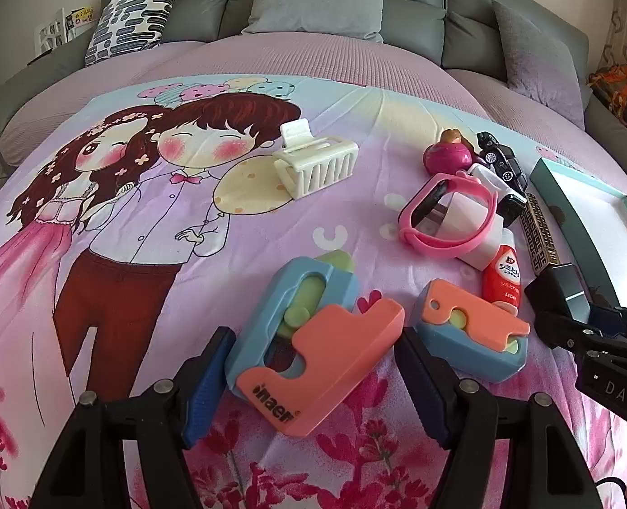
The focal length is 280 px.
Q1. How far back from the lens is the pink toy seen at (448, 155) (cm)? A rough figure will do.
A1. around 19 centimetres

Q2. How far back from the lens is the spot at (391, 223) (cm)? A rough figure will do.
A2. around 18 centimetres

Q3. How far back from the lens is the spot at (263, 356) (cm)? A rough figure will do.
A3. around 10 centimetres

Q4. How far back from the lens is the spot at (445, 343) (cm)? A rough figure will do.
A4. around 11 centimetres

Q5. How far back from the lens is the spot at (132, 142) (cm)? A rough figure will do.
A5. around 21 centimetres

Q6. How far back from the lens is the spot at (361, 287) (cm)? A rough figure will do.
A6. around 15 centimetres

